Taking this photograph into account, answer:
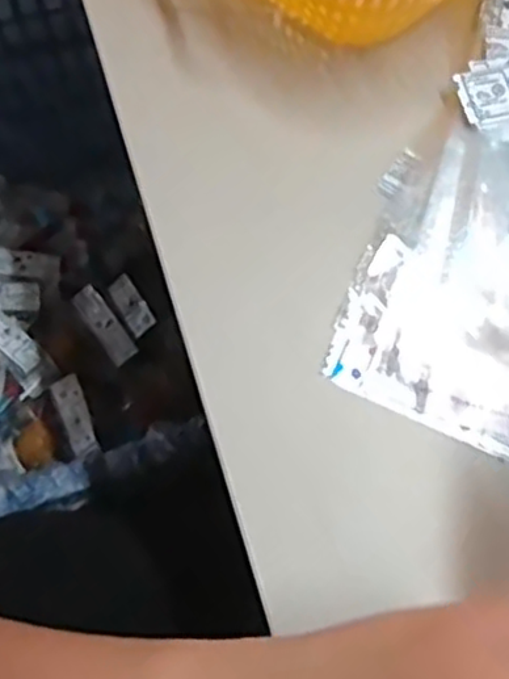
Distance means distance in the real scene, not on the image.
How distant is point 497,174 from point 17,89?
2.806ft

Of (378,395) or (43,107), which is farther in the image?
(43,107)

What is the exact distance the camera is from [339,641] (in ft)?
0.748

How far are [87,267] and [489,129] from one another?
2.335 ft

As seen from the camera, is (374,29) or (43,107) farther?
(43,107)

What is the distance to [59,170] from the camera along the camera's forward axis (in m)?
1.200

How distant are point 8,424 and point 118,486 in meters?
0.242

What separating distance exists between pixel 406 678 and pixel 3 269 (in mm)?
803

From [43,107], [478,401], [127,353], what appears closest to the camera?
[478,401]

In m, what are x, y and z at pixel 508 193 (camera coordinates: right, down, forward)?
(0.126, -0.073, 0.380)

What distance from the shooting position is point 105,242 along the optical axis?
1.052 m

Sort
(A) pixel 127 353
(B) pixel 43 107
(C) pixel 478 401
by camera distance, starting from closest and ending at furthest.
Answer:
(C) pixel 478 401 → (A) pixel 127 353 → (B) pixel 43 107

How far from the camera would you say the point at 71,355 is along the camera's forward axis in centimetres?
89.9

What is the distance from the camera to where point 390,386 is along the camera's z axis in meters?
0.353

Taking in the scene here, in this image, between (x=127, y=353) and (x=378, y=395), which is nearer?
(x=378, y=395)

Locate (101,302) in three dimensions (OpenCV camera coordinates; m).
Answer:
(-0.178, -0.045, 0.926)

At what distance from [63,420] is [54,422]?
0.010m

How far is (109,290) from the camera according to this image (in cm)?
97.9

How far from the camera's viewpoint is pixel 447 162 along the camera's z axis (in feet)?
1.259

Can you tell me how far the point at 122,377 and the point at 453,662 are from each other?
2.312 feet

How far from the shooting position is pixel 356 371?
35.6 centimetres

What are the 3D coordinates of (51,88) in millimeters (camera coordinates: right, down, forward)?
(-283, -351, 1077)

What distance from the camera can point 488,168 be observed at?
1.258 ft
